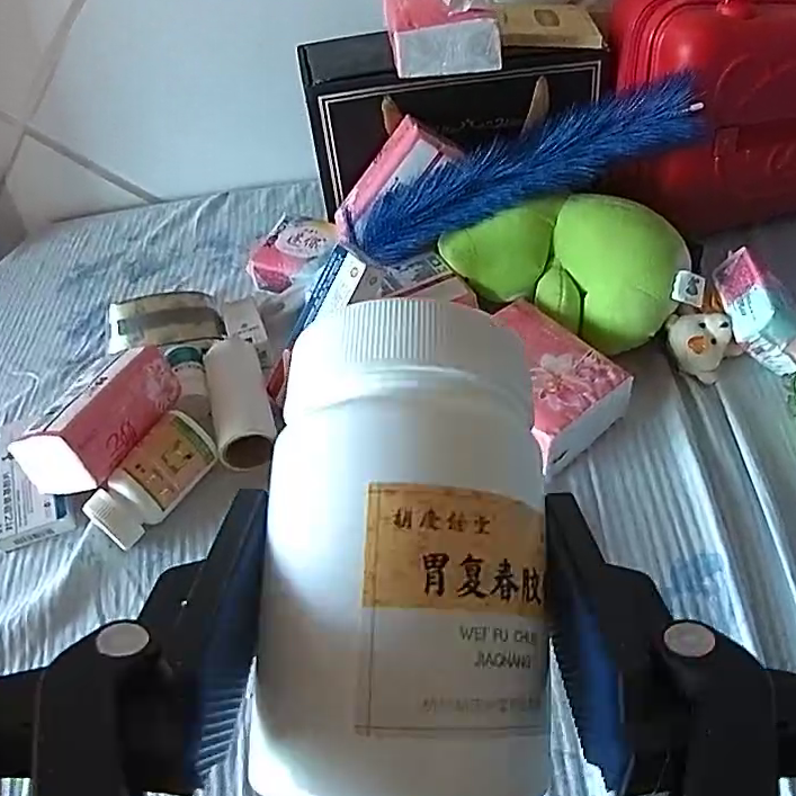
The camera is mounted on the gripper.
Estimate the real-world distance between the white bottle at pixel column 402, row 650 and the small green plush at pixel column 597, row 264. In millimeters, please.
=> 473 millimeters
What's the depth of the small green plush at pixel column 597, row 264 in this frame? In millimeters, please.
=> 520 millimeters
I'm curious how wide the small green plush at pixel column 597, row 264 is. In millimeters, please.
=> 102 millimeters
